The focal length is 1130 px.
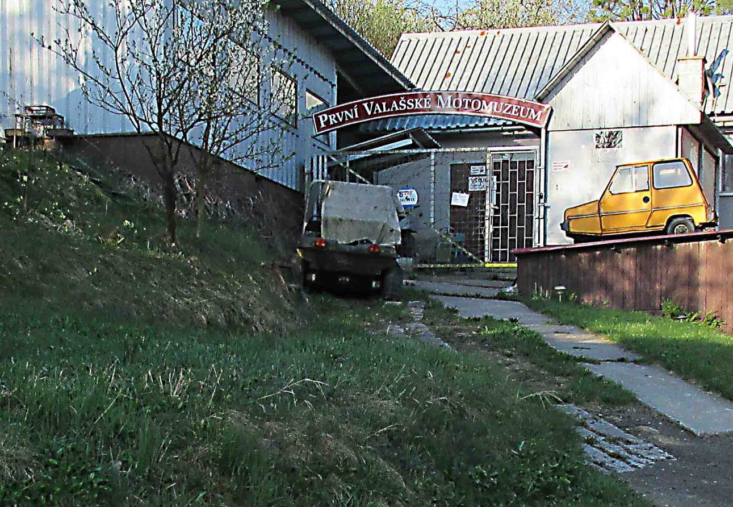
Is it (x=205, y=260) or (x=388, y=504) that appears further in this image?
(x=205, y=260)

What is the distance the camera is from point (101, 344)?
32.4 feet

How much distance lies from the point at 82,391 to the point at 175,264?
22.7 ft

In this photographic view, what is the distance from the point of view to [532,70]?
35.7m

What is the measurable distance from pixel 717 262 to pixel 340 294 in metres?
6.88

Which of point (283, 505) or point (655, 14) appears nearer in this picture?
point (283, 505)

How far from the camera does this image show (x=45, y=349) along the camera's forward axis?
910 cm

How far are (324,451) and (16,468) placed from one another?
7.89 ft

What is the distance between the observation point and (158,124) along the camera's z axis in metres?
14.9

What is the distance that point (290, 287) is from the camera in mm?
17368

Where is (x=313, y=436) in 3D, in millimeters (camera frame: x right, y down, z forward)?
(-379, 1279, 7984)

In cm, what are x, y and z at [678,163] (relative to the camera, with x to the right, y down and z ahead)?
(671, -194, 2469)

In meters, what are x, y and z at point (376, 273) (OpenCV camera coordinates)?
(0.16, 0.34, 19.79)

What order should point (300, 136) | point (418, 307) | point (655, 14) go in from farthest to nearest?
point (655, 14), point (300, 136), point (418, 307)

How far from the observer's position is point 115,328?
10905 mm

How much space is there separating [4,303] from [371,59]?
2005cm

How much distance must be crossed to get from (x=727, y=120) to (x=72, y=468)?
29.6 metres

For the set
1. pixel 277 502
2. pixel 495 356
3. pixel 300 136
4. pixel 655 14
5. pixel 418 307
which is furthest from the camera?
pixel 655 14

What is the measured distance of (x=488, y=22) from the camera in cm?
5235

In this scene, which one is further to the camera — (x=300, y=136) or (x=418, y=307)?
(x=300, y=136)

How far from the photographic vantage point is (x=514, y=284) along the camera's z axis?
2438cm

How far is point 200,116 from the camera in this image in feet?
51.2

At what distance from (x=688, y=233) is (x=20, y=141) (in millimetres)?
12523
